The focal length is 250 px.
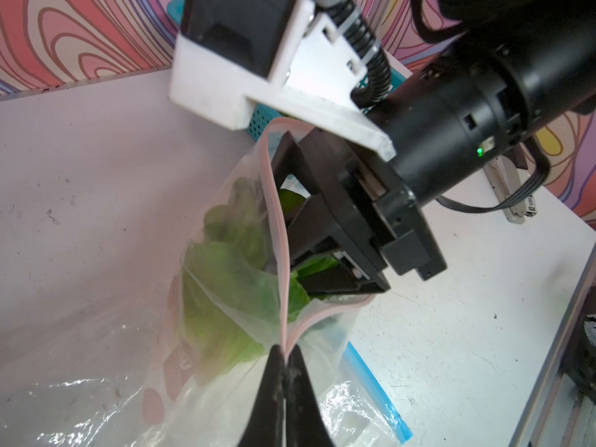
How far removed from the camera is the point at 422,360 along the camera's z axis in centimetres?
31.8

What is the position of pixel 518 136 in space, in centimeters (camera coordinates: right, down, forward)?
(10.4, -3.9, 12.5)

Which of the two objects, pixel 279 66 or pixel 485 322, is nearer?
pixel 279 66

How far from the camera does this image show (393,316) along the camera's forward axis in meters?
0.334

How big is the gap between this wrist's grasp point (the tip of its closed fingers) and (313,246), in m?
0.052

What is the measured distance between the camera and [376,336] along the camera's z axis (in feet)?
1.037

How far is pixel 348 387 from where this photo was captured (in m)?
0.279

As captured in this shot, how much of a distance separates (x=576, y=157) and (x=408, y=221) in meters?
0.722

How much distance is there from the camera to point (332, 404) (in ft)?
0.875

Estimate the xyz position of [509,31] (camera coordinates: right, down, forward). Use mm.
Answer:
(93, -80, 116)

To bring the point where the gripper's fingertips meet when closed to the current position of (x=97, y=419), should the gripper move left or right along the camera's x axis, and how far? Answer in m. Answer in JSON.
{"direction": "left", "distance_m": 0.171}

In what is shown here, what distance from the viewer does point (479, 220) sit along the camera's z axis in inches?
18.28

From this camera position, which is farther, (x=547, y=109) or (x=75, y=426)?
(x=75, y=426)

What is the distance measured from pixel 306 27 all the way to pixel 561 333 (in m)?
0.537

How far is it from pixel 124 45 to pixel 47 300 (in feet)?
1.302

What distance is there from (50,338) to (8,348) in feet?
0.100

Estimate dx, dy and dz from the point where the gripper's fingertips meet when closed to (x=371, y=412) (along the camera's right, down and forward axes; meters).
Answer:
(0.083, 0.139, 0.178)

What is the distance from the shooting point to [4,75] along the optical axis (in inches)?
13.04

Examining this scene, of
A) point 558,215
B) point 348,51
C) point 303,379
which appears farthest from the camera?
point 558,215

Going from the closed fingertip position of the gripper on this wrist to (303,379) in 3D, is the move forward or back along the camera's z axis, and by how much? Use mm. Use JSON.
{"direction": "back", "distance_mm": 19}

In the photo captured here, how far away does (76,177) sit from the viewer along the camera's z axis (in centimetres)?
30.3

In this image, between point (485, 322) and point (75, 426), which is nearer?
point (75, 426)

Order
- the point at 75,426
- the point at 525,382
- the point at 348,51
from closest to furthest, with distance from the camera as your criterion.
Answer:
the point at 348,51, the point at 75,426, the point at 525,382

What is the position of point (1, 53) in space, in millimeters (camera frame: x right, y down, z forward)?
(-412, -221, 315)

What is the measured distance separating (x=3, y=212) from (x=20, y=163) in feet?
0.224

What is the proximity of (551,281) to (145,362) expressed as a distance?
0.602 metres

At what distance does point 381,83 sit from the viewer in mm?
121
